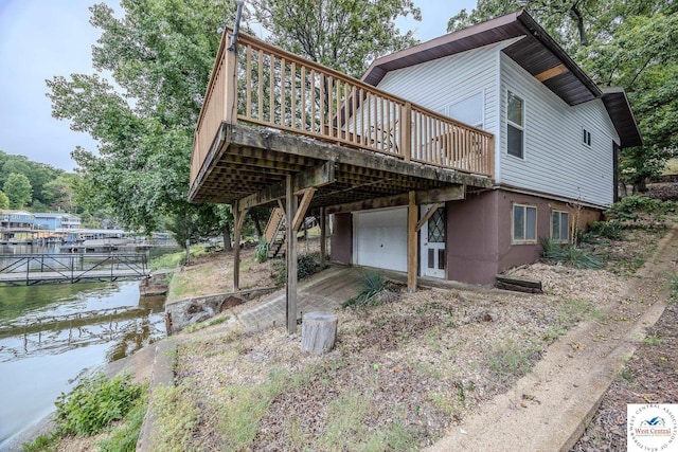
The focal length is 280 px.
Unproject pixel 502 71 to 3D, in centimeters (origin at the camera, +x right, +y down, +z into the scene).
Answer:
(361, -341, 627)

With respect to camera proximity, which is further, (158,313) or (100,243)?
(100,243)

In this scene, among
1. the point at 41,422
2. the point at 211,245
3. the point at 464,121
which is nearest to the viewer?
the point at 41,422

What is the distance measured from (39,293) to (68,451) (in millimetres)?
14132

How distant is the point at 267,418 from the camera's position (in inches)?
103

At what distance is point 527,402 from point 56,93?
17284 mm

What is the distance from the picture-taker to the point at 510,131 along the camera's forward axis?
6.61 meters

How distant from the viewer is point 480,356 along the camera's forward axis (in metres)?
3.42

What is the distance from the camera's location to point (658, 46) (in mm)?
9891

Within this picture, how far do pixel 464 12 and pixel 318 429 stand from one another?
23553mm

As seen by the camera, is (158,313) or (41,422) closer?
(41,422)

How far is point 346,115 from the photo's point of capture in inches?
169

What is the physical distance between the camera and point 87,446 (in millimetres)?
3219

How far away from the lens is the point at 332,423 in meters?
2.49

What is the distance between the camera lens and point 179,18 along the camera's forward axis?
12078 millimetres

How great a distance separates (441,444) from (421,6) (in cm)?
1847

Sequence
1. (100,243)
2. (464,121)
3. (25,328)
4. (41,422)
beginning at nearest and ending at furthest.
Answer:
(41,422), (464,121), (25,328), (100,243)

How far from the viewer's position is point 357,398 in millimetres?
2807

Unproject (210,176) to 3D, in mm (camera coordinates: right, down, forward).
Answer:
(-2137, -827, 4719)

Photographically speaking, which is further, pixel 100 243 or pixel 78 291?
pixel 100 243

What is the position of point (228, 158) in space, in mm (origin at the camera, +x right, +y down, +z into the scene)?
(-1417, -868, 3639)

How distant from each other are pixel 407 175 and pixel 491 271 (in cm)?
313

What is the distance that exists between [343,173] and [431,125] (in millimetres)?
2112
